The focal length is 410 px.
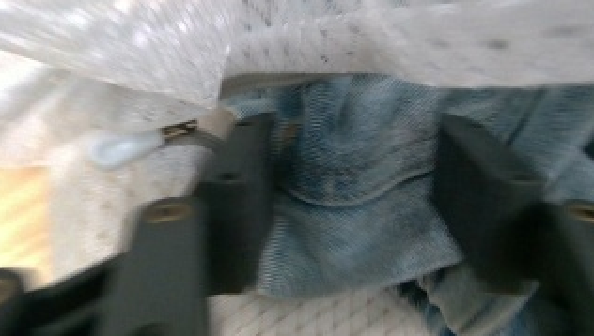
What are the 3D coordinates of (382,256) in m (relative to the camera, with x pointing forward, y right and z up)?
(0.117, 0.025, -0.025)

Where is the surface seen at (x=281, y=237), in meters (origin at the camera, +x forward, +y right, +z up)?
(0.119, -0.004, -0.020)

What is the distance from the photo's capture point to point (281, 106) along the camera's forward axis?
0.12m

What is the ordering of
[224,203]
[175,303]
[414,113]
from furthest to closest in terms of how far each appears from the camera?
[414,113] > [224,203] > [175,303]

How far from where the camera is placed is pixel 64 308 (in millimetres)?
67

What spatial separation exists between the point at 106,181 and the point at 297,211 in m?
0.06

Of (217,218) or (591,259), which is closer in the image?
(591,259)

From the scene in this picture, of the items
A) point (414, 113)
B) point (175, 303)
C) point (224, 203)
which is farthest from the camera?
point (414, 113)

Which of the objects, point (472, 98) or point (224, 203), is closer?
point (224, 203)

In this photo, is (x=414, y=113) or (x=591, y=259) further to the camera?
(x=414, y=113)

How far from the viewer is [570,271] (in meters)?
0.06

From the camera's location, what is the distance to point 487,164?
8.2cm

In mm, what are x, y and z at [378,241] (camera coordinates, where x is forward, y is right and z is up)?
(117, 24, -21)

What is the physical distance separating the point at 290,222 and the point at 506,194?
62 mm

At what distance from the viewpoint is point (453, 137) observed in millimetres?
95

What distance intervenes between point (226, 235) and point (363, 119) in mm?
50

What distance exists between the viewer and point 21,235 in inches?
5.07

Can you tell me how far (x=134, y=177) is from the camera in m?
0.13

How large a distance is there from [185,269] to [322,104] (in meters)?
0.07

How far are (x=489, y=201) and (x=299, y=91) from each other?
0.06 m

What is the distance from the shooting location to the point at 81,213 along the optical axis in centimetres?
12.1

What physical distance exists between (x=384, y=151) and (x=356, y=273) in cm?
3.6

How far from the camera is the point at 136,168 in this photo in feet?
0.42
